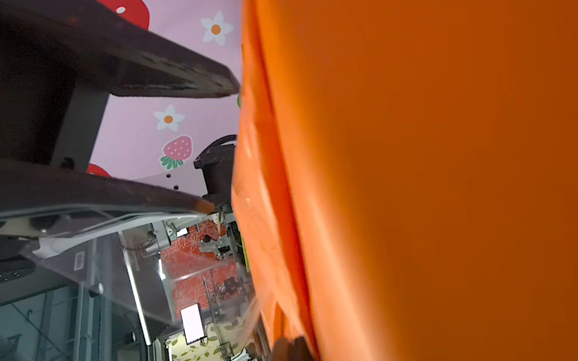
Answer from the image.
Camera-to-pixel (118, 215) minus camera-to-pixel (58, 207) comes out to 0.030 metres.
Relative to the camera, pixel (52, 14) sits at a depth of 0.100 metres.
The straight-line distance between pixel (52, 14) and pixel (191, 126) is 0.719 metres.
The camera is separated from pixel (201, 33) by 0.680 metres.
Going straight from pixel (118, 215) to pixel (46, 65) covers 0.063 metres.
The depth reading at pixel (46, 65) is 0.134 metres.
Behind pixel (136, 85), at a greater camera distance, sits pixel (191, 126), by 0.658 metres.
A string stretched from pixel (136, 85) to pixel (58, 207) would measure 0.062 metres.
